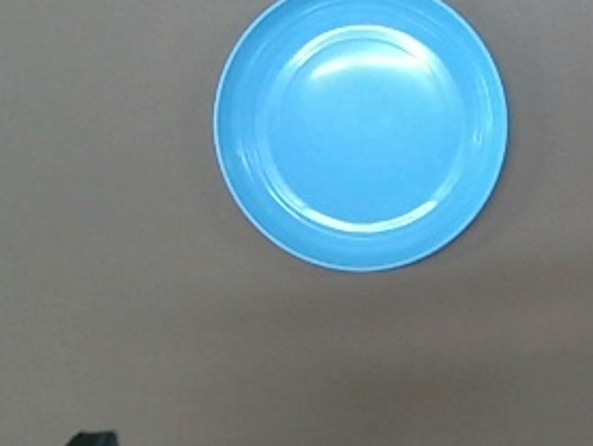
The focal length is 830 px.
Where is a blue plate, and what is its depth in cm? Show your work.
Position in the image: (362, 123)
Edges: (213, 124), (508, 124)
Span in pixels = 508 - 213 = 295 px
Real span ~ 20.0 cm
Distance from the camera = focal length * real span / span in pixels = 830 * 20.0 / 295 = 56.3 cm
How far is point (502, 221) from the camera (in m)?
0.58
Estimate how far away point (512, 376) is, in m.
0.59
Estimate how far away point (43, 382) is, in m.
0.60
